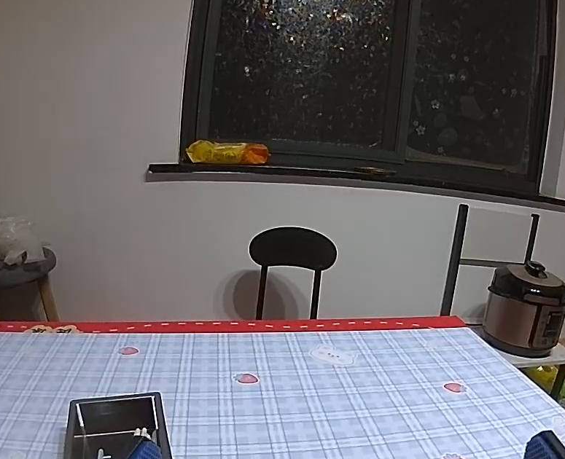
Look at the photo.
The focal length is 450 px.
With the desk at pixel (378, 441) as zero, what's the depth of the spot at pixel (263, 288) (cm)?
Answer:
approximately 86.7 cm
I'm checking: the spot at pixel (159, 251) further than 300 cm from the camera? Reply YES or NO.
Answer:
NO
From where this photo was taken, how far away is the spot at pixel (458, 310) (cm)?
Answer:
approximately 159.0 cm
how far behind the spot at pixel (437, 403), depth-wise, is the spot at pixel (136, 344) (cm)?
Answer:
approximately 12.5 cm
I'd like the distance from the camera to the spot at pixel (4, 414). (Unit: cm)
Answer:
approximately 41.1 cm
How far is the desk at pixel (378, 441) located from the spot at pixel (396, 425) (cm)?
Answer:
approximately 4.1 cm
How far is the spot at pixel (396, 425) from where the picture was taken (cm)?
Answer:
approximately 44.5 cm
